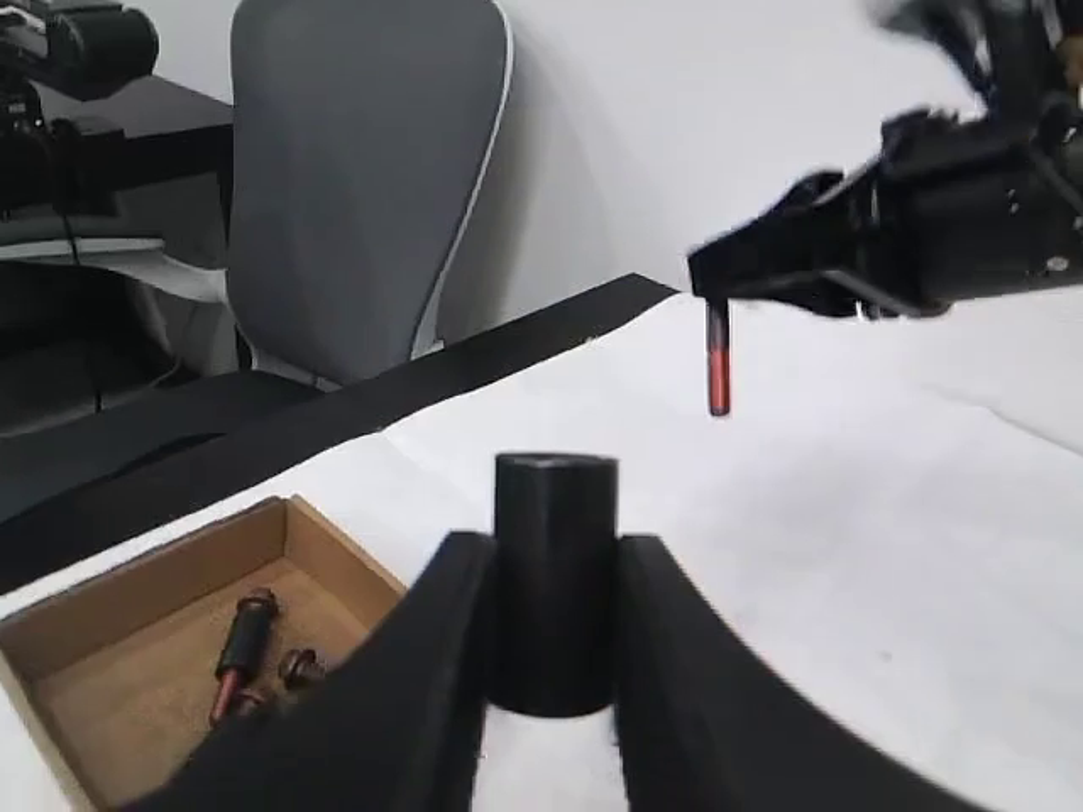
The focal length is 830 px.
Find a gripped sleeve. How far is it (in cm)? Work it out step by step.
Location: (555, 584)
Edges: (550, 718), (558, 454)
Apparent span = sqrt((558 - 550)**2 + (718 - 454)**2) = 264 px
Actual span ~ 3.4 cm
Depth = focal length * actual span / apparent span = 830 * 3.4 / 264 = 10.7 cm
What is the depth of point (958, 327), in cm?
64.6
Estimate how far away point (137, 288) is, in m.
1.866
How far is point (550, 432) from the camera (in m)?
0.596
